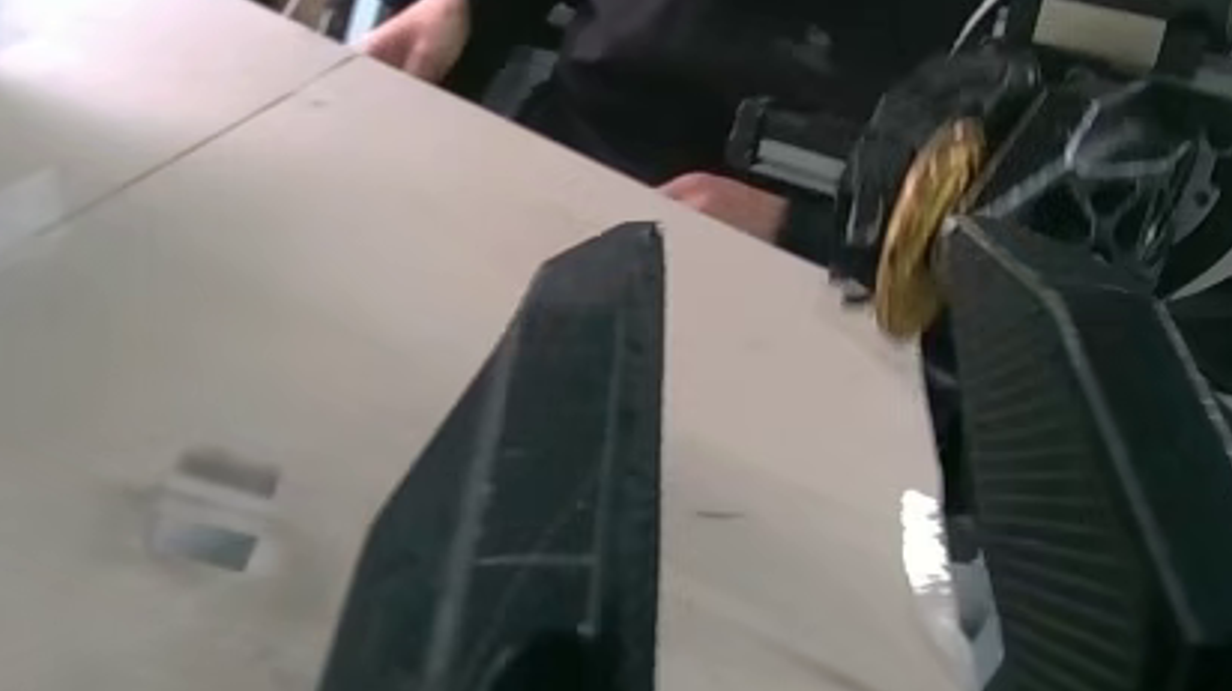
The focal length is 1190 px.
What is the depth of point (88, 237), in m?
0.431
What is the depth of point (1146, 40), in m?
0.182
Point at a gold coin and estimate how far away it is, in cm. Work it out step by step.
Pixel: (946, 172)
Opposite edges: (893, 336), (957, 121)
Apparent span = sqrt((957 - 893)^2 + (336 - 121)^2) = 224 px
True span ≈ 2.7 cm
Depth = focal length * true span / apparent span = 1190 * 2.7 / 224 = 14.3 cm
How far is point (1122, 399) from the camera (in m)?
0.069
